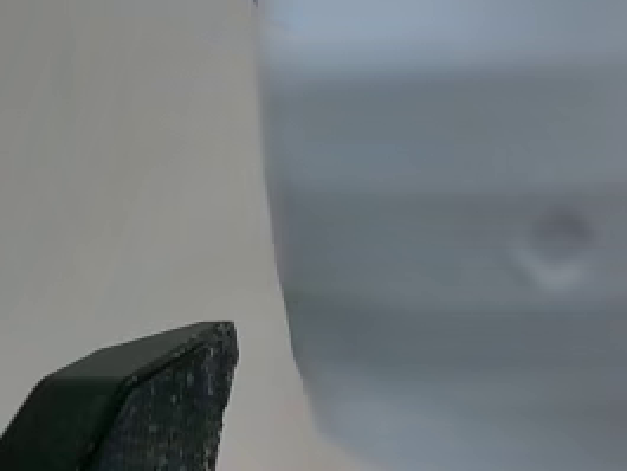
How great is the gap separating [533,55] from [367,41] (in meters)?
0.015

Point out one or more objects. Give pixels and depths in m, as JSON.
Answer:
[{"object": "lid", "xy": [540, 162], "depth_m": 0.081}]

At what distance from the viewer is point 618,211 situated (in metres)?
0.082

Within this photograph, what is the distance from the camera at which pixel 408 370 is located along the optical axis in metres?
0.091

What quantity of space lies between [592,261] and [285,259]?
0.105ft

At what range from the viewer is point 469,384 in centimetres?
9.0

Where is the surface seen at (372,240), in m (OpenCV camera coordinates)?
(0.006, 0.000, 0.088)

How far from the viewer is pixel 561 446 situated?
91 mm

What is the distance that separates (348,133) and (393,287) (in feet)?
0.049

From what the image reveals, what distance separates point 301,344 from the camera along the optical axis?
9.9 cm

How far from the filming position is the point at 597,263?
0.084 m

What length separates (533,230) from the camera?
0.273 ft

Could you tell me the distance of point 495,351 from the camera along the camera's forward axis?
8.7 cm

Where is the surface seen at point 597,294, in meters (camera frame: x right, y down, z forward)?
(0.027, 0.006, 0.084)

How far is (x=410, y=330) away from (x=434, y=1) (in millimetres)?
31
